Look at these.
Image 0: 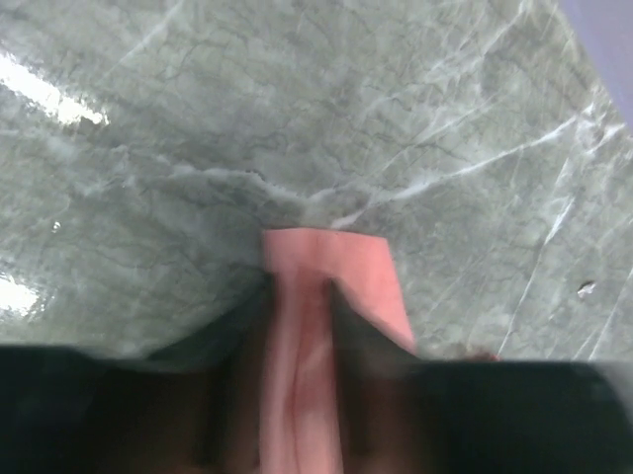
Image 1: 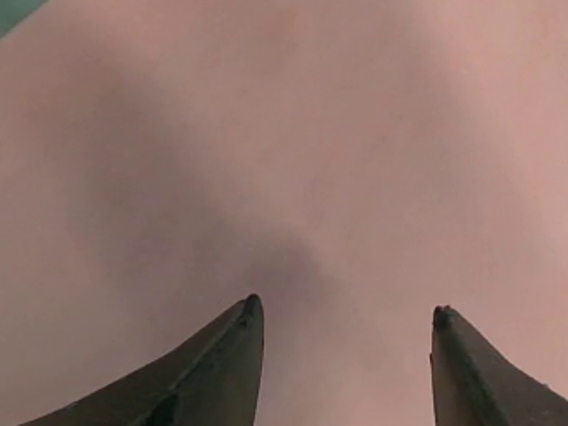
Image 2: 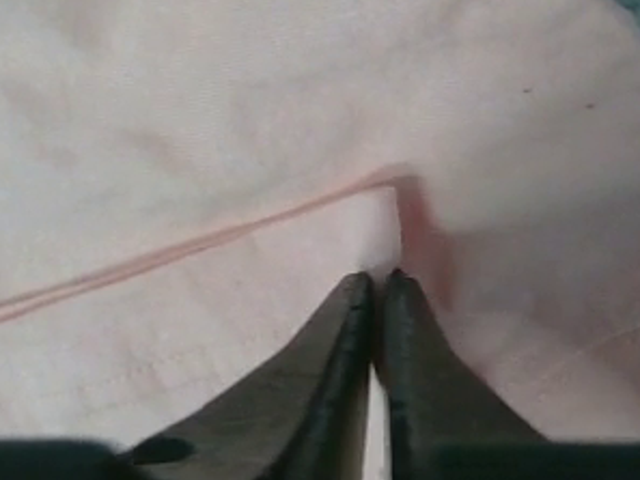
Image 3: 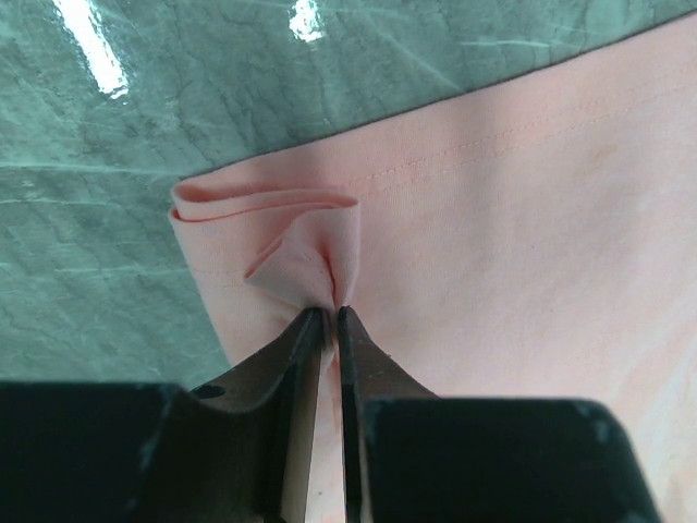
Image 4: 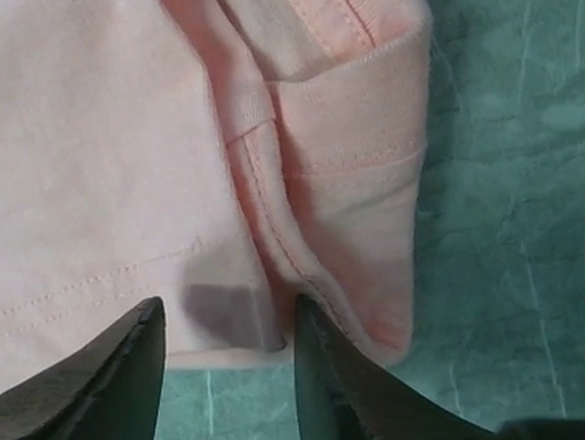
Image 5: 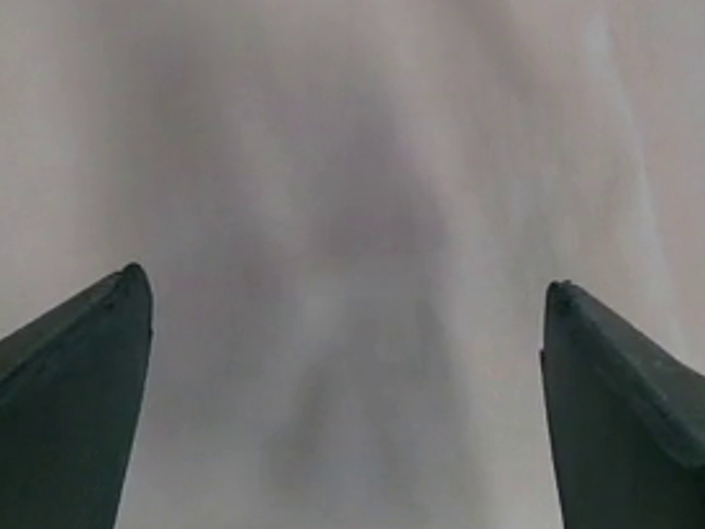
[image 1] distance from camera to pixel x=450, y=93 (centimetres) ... 21.2
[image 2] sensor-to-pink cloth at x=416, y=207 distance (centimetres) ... 14.9
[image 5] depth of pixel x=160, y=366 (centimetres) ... 20.3
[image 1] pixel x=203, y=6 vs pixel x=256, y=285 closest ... pixel x=203, y=6
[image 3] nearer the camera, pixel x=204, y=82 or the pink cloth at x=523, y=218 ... pixel x=204, y=82
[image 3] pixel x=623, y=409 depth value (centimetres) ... 27.3
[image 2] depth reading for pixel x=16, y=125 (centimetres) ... 17.5
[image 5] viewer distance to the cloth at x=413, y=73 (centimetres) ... 18.8
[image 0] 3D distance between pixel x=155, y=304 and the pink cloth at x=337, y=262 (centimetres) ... 7.3
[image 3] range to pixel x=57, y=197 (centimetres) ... 13.2
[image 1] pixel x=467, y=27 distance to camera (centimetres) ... 20.7
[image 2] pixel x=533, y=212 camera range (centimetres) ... 14.1
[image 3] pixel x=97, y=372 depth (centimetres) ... 17.2
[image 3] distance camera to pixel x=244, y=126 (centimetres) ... 13.3
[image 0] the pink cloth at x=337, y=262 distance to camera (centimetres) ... 16.5
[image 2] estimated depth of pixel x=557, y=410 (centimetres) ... 15.4
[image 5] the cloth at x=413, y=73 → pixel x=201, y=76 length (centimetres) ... 4.0
